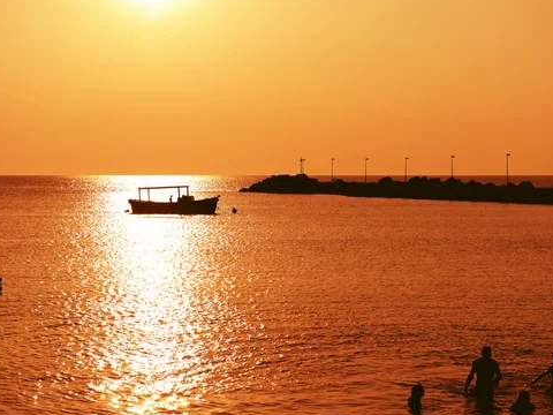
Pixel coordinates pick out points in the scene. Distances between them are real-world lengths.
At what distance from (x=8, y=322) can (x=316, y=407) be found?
20981 mm

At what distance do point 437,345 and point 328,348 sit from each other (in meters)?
4.70

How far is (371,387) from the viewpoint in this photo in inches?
1133

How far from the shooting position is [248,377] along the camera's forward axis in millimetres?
30315

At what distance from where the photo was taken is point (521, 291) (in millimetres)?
53586

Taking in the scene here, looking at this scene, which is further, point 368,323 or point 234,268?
point 234,268

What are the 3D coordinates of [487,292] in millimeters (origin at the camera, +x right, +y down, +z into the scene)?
(13571, 5440, 53167)

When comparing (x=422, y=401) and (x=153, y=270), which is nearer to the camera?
(x=422, y=401)

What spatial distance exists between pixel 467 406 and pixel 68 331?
67.1 ft

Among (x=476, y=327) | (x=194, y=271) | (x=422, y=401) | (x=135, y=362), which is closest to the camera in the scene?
(x=422, y=401)

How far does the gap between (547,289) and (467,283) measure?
5.77 meters

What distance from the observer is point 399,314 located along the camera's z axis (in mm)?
44090

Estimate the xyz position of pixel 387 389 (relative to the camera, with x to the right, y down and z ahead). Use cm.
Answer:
(385, 629, 2861)

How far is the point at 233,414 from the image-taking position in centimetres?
2589

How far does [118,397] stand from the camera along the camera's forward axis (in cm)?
2767

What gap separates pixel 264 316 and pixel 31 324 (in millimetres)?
11895

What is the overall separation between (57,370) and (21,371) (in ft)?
4.33

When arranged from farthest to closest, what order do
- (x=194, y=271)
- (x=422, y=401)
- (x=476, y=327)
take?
(x=194, y=271), (x=476, y=327), (x=422, y=401)

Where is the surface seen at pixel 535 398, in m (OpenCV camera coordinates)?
(8.61, 6.35, 27.60)

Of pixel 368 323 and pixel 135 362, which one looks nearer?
pixel 135 362

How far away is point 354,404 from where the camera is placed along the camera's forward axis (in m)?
27.0

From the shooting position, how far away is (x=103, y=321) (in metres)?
42.6

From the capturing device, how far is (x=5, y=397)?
27.6 m
